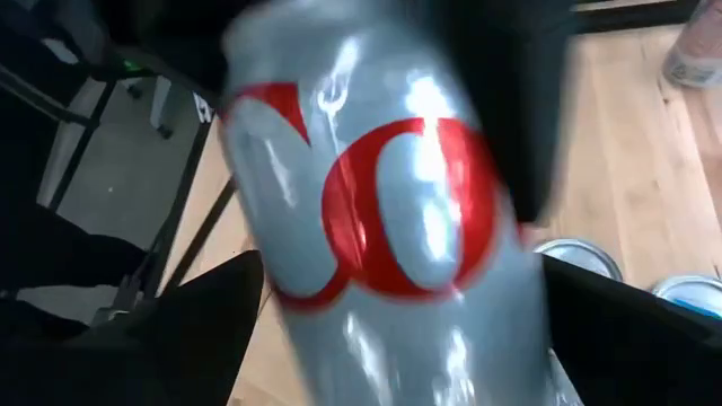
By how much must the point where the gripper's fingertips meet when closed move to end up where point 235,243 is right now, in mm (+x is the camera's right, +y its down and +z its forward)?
(-183, 34, 366)

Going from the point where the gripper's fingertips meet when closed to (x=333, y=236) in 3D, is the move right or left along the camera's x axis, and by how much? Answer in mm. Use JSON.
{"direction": "left", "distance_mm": 18}

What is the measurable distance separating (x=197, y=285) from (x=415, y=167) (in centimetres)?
5.3

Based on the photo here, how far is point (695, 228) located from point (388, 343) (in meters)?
0.428

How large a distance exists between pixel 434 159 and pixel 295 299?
0.044 m

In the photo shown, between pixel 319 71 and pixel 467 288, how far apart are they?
0.176 feet

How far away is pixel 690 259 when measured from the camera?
35.0 cm

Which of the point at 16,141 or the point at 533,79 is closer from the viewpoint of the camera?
the point at 533,79

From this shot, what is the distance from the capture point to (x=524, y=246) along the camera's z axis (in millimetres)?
86

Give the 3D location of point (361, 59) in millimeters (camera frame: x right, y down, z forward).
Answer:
(-1, -29, 73)

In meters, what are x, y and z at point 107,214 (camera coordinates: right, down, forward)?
(-1.182, 0.055, 1.647)

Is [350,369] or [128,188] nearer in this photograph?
[350,369]

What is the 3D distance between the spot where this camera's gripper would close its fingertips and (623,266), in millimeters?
354

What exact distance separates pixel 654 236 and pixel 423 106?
0.409 meters

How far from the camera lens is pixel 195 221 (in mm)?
504

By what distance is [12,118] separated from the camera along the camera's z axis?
1.617m

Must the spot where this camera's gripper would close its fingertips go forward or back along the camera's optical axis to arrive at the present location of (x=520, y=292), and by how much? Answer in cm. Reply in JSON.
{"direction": "back", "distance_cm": 2.6}

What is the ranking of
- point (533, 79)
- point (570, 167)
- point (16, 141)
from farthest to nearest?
1. point (16, 141)
2. point (570, 167)
3. point (533, 79)

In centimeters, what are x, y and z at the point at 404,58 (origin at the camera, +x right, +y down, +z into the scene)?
(0.7, -2.9, 7.3)

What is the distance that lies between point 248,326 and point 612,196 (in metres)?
0.420

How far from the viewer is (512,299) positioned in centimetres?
8.2

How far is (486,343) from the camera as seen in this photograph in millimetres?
78

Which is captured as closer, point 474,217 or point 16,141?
point 474,217

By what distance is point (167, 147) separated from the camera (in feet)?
5.725

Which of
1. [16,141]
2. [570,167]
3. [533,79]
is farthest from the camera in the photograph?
[16,141]

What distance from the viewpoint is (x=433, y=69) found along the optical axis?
0.073 meters

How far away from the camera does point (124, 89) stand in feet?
6.554
